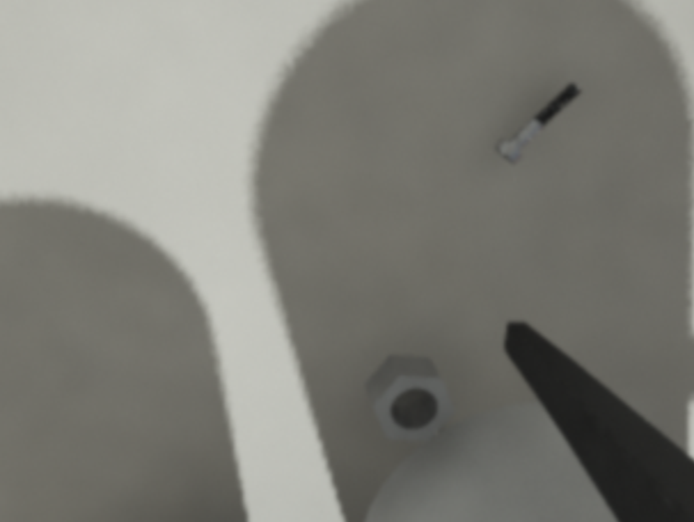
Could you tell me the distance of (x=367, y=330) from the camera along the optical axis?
0.576ft

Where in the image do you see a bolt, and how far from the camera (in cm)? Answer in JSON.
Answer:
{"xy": [537, 124], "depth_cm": 15.8}

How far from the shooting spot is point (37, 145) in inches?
5.61

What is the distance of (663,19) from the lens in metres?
0.159

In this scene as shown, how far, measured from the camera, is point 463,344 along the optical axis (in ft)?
0.597
